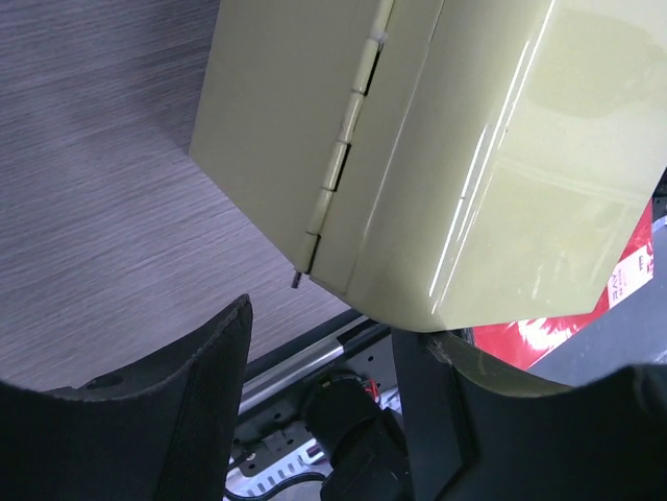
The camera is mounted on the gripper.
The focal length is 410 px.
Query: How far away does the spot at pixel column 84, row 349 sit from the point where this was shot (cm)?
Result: Approx. 26.5 centimetres.
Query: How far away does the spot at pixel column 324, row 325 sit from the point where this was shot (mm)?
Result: Approx. 361 millimetres.
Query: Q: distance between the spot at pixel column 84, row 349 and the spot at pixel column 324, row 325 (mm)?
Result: Approx. 182 millimetres.
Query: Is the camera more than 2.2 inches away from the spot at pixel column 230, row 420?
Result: Yes.
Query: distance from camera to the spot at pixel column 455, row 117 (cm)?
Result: Approx. 9.6 centimetres.
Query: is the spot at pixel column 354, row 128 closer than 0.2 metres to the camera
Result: Yes.
